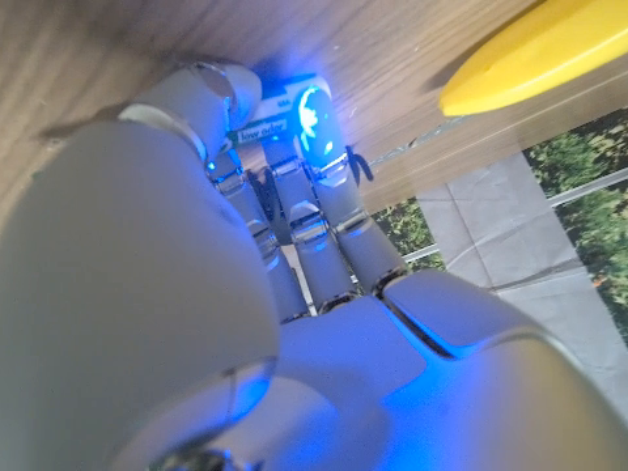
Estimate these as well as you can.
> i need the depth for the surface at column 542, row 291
46.0 cm
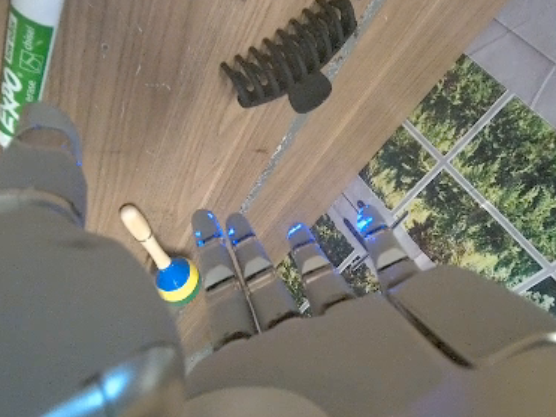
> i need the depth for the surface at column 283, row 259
75.8 cm
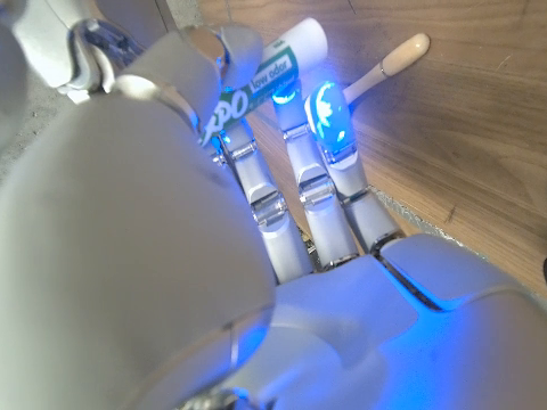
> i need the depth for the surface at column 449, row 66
19.8 cm
